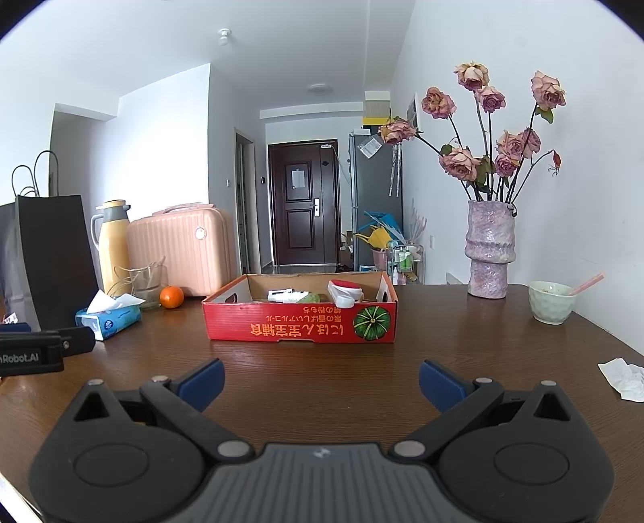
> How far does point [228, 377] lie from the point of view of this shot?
0.39 m
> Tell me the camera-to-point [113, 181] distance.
2.80 m
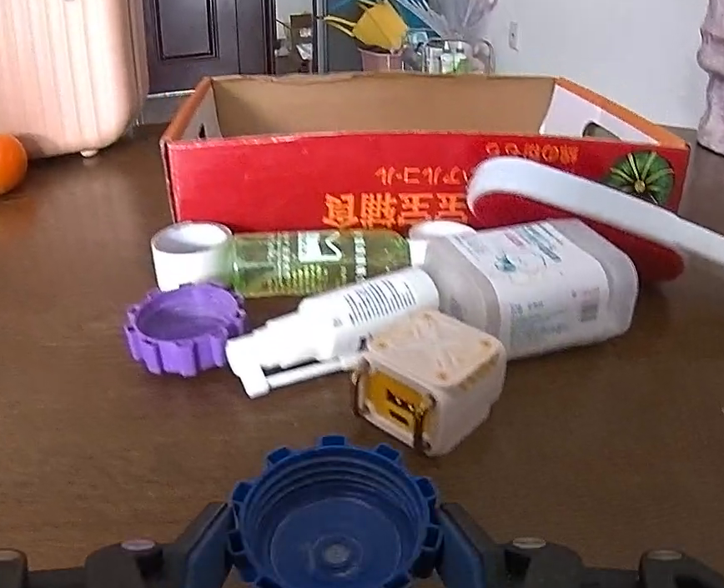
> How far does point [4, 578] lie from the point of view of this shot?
0.08 m
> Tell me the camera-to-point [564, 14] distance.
1.54 m
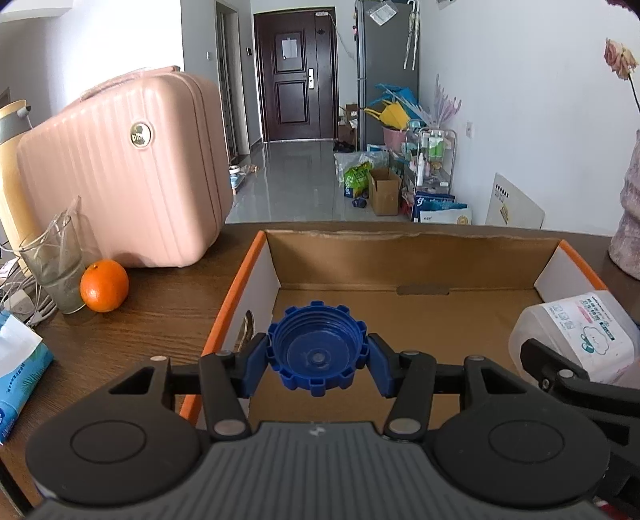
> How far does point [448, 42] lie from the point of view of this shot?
1.45 m
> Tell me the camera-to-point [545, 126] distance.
0.76 m
